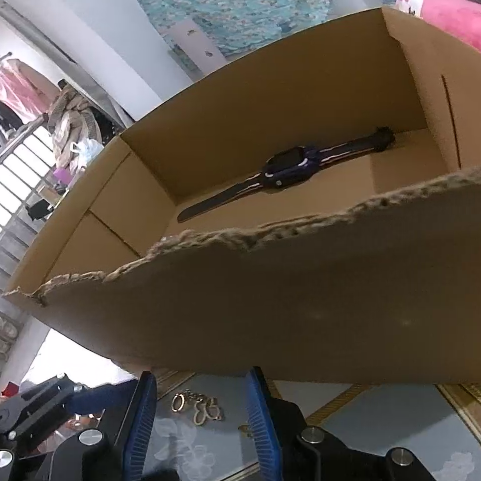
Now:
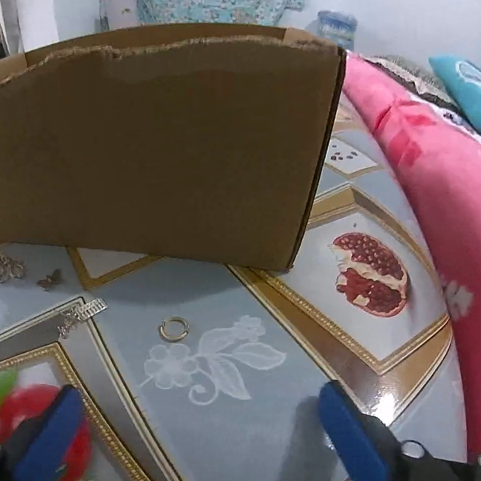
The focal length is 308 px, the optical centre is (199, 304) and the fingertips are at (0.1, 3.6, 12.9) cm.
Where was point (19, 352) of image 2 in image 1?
out of view
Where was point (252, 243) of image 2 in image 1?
[470, 362]
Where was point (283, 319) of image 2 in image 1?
out of view
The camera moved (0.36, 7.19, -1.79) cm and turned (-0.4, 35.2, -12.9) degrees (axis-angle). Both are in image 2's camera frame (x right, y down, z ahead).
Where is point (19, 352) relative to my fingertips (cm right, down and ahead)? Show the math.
In image 1: out of view, so can't triangulate
Estimated depth ≈ 13.2 cm
Right of the camera ≈ -8.9 cm
Down from the camera ≈ 2.4 cm
From the fingertips = (right, down, depth) − fingertips = (-8.9, 2.4, 13.2) − (0.1, 3.6, 12.9) = (-9.0, -1.2, 0.3) cm
Between the fingers? no
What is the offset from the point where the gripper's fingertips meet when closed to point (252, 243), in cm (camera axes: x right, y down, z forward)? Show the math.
In image 1: (470, 362)
Lens distortion: too large to triangulate
Estimated depth ≈ 14.6 cm
Right of the camera = (x − centre x) × depth ÷ focal length = (252 − 199) × 14.6 ÷ 308 = 2.5 cm
Down from the camera = (y − centre y) × depth ÷ focal length = (243 − 304) × 14.6 ÷ 308 = -2.9 cm
From the fingertips = (right, down, depth) − fingertips = (2.5, -2.9, 14.6) − (0.1, 3.6, 12.9) = (2.4, -6.5, 1.7) cm
Between the fingers? no
